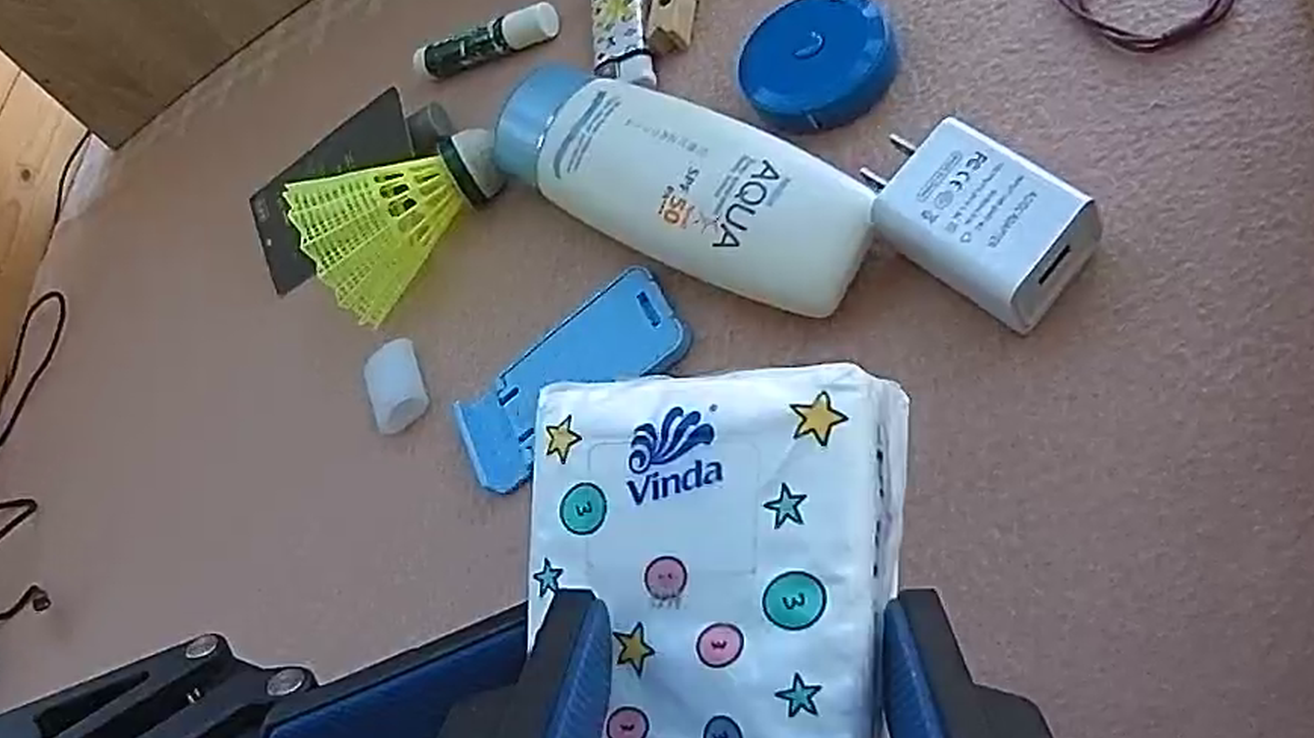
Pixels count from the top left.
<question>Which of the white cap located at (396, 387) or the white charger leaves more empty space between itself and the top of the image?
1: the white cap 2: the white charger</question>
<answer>1</answer>
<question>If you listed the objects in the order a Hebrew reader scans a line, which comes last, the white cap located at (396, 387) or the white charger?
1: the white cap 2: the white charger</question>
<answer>1</answer>
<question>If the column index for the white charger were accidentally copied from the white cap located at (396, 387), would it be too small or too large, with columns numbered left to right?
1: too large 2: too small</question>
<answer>2</answer>
